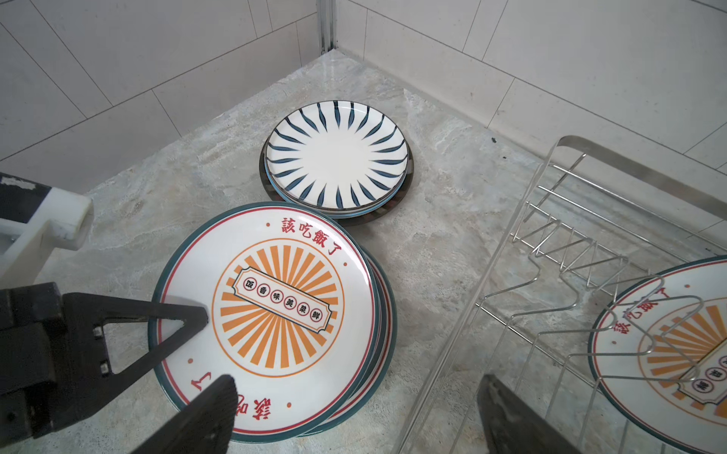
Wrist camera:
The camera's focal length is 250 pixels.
From the lens, the sunburst plate at (267, 314) is about 21.9 cm away.
Point (307, 320) is at a depth of 22.3 cm.
From the lens, point (183, 193) is about 36.8 cm away.
Looking at point (576, 355) and point (290, 207), the camera sits closer to point (290, 207).
The camera's distance to point (542, 434) comes out to 6.4 cm.
From where the picture was taken, point (67, 41) is about 31.9 cm away.
Point (584, 213) is at a depth of 37.8 cm.
